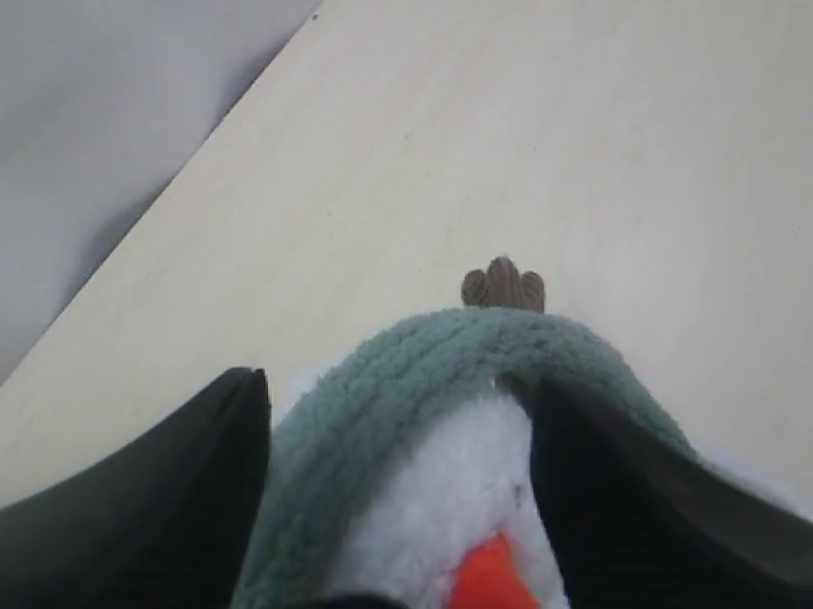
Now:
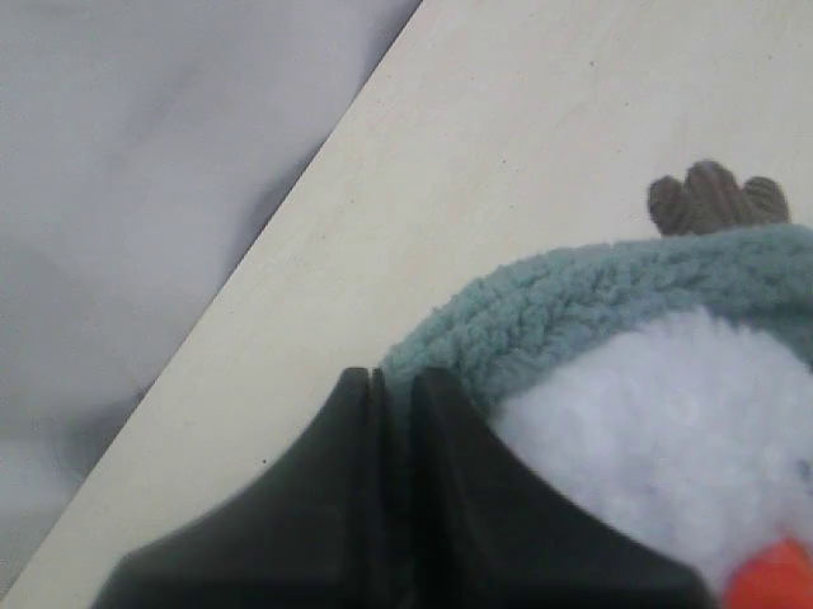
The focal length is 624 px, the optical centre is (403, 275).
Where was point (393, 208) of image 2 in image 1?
[230, 249]
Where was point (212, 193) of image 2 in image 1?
[52, 225]
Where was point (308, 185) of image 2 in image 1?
[152, 220]
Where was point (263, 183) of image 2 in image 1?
[107, 215]
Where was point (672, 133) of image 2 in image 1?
[462, 205]
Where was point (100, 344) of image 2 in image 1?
out of view
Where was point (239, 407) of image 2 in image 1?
[68, 431]
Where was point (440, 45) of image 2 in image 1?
[285, 100]
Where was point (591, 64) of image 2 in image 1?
[407, 137]
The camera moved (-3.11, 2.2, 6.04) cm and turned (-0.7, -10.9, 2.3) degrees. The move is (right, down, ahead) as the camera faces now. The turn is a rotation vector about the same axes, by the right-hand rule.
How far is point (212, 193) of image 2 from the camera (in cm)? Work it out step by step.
Same point in image 1: (52, 225)
Lens distortion: small
With the camera's turn undone = (52, 225) rotated by (0.7, 10.9, -2.3) degrees = (193, 232)
Disparity in y = 232 - 193 = 39 px
Pixels from centre = 232 - 275 = -43 px
Depth = (focal length · move down - pixels from centre · move ahead) / disparity = (624 · 2.2 - (-43) · 6.04) / 39 = (1372.8 - (-259.72)) / 39 = 1632.52 / 39 = 41.9 cm
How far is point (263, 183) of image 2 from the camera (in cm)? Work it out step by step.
Same point in image 1: (107, 215)
Lens distortion: small
With the camera's turn undone = (107, 215) rotated by (0.7, 10.9, -2.3) degrees = (240, 220)
Disparity in y = 220 - 183 = 37 px
Pixels from centre = 220 - 275 = -55 px
Depth = (focal length · move down - pixels from centre · move ahead) / disparity = (624 · 2.2 - (-55) · 6.04) / 37 = (1372.8 - (-332.2)) / 37 = 1705 / 37 = 46.1 cm
